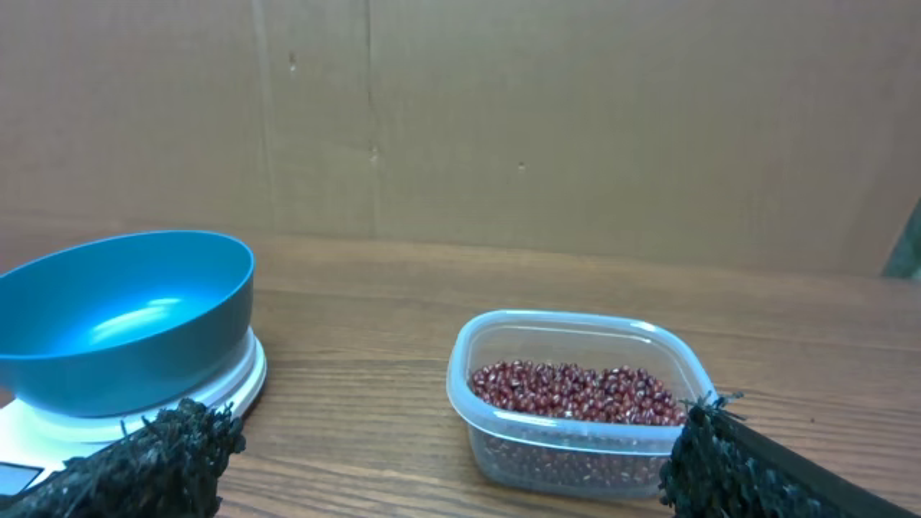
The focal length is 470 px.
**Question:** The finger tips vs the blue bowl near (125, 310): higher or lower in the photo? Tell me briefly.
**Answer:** The finger tips are lower in the photo.

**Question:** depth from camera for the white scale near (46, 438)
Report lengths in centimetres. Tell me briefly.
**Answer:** Roughly 28.4cm.

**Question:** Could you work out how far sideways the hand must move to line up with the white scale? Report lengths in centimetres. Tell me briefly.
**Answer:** Roughly 25.2cm to the left for the white scale.

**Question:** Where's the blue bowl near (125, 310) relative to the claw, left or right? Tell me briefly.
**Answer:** Should be left.

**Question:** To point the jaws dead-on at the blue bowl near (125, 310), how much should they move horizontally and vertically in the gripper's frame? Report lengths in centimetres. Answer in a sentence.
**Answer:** It's 27.0cm to the left and 12.5cm down in the gripper's frame.

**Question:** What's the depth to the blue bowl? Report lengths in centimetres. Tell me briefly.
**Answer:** I'd say 37.6cm.

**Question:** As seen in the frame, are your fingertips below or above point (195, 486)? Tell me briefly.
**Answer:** In the frame, the fingertips are above point (195, 486).

